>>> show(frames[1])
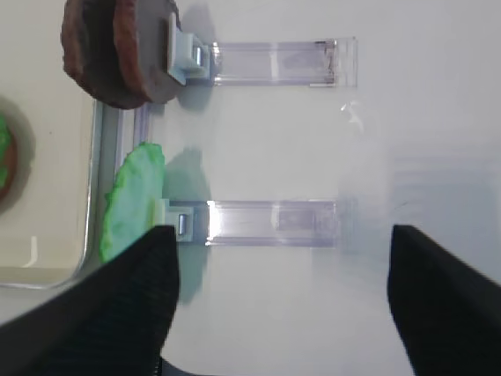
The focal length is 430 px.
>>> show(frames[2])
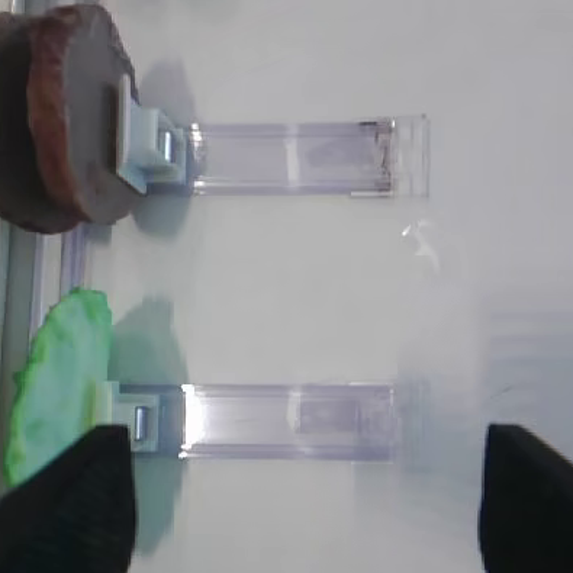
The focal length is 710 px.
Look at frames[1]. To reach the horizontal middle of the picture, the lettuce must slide right.
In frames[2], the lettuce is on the left.
